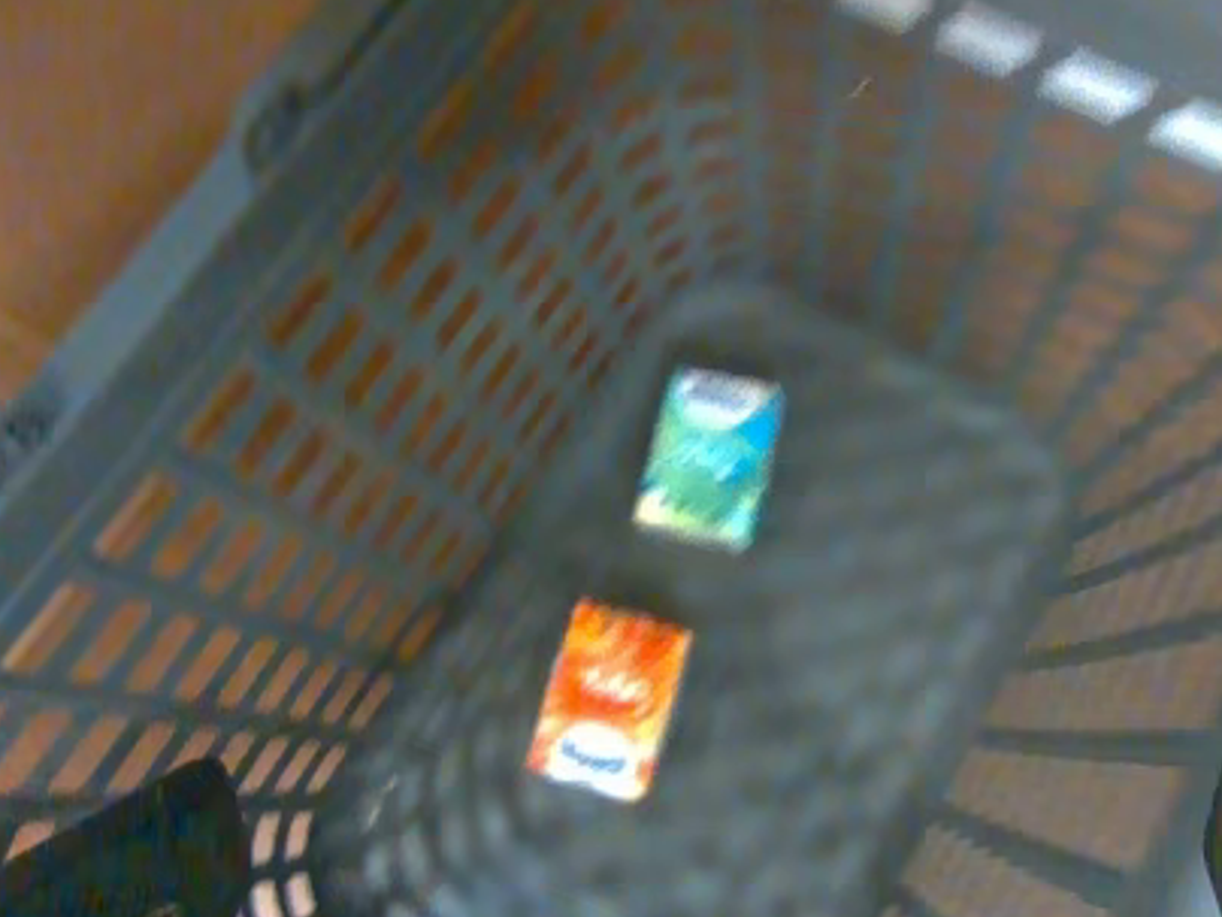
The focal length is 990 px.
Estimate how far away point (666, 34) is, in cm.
34.9
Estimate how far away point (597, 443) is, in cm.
48.3
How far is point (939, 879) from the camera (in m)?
0.36
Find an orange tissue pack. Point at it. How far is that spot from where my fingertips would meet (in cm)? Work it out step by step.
Where the fingertips would meet: pixel (724, 809), depth ≈ 9.5 cm
Orange tissue pack: pixel (621, 658), depth ≈ 42.5 cm
Forward = object depth − fingertip depth = 42.5 − 9.5 = 33.0 cm
Right of the fingertips ≈ -4.8 cm
Down from the fingertips ≈ 5.1 cm
Total distance = √(forward² + right² + down²) = √(33.0² + (-4.8)² + 5.1²) = 33.7 cm
